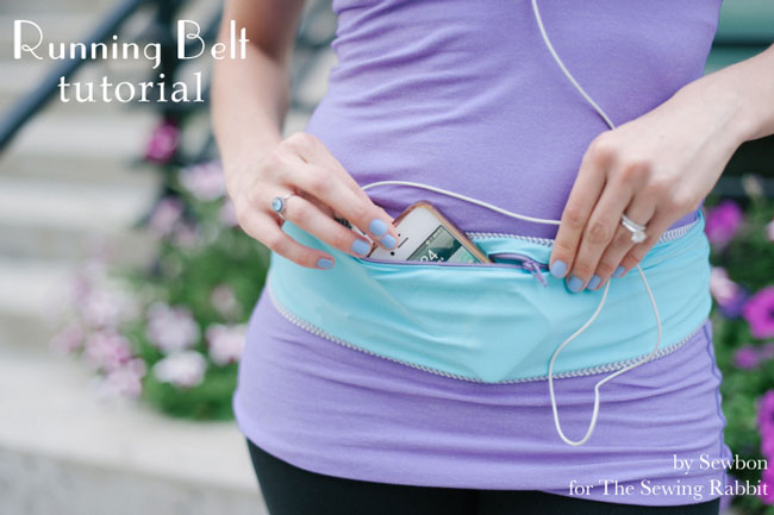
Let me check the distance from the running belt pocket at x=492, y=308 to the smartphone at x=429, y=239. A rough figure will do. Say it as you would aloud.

six centimetres

